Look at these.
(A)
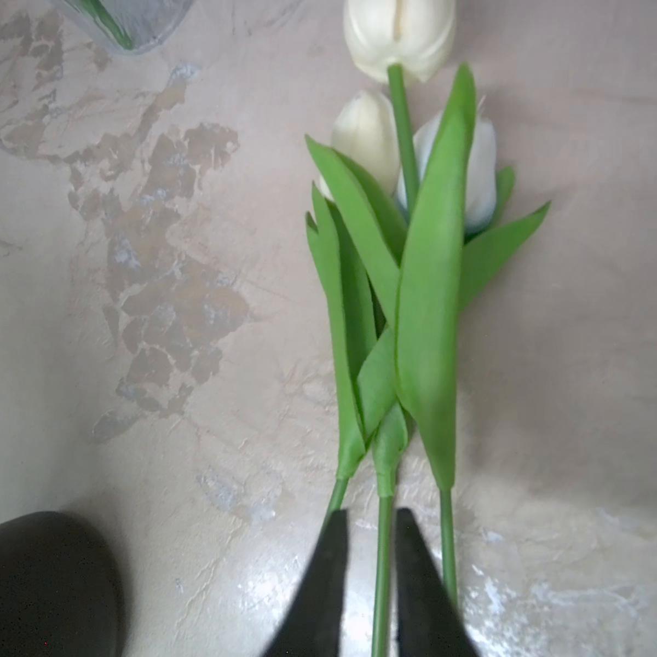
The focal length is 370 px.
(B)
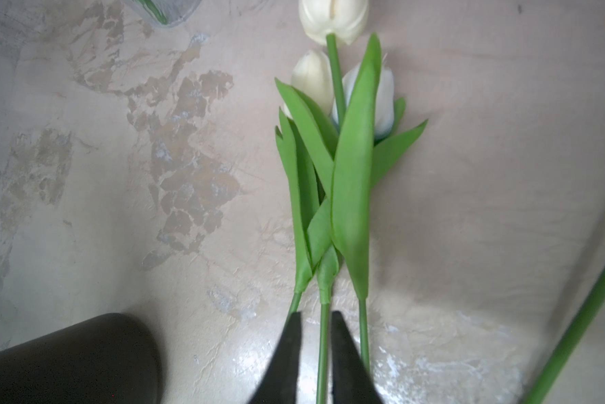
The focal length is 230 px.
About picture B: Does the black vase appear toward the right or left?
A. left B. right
A. left
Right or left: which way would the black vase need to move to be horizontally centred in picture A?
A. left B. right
B. right
